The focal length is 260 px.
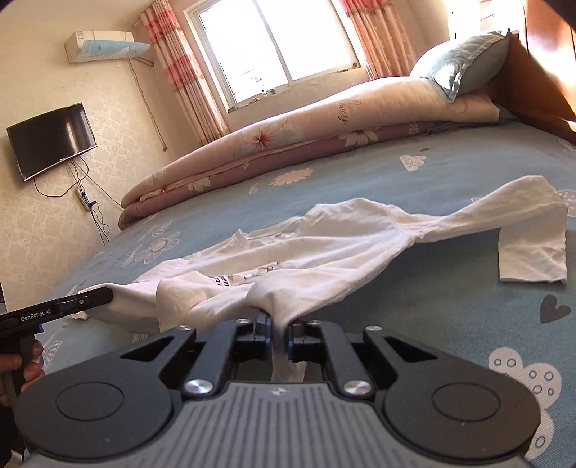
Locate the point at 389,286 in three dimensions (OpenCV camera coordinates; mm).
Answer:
(127, 45, 287)

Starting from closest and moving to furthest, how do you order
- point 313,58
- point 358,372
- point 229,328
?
point 358,372 → point 229,328 → point 313,58

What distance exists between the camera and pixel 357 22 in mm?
1582

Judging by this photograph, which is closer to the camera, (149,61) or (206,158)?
(206,158)

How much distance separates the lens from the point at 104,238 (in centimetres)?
177.5

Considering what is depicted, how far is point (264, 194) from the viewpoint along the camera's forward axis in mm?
785

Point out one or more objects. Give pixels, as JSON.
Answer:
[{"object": "wall TV", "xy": [52, 140]}, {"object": "air conditioner", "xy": [104, 45]}]

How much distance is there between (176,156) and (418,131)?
253.5 centimetres

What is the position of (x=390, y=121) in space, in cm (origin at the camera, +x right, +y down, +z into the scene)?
(39.4, -44.1, 81.0)

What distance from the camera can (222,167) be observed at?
3.677 ft

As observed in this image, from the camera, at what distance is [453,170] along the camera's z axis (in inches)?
18.40

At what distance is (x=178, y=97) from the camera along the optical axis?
2.377 meters

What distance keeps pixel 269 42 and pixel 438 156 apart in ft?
7.877

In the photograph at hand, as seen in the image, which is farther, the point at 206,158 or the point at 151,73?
the point at 151,73

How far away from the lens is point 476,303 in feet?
0.691

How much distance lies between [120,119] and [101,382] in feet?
8.935

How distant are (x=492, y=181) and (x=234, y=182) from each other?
38.00 inches

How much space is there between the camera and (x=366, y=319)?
0.857 ft
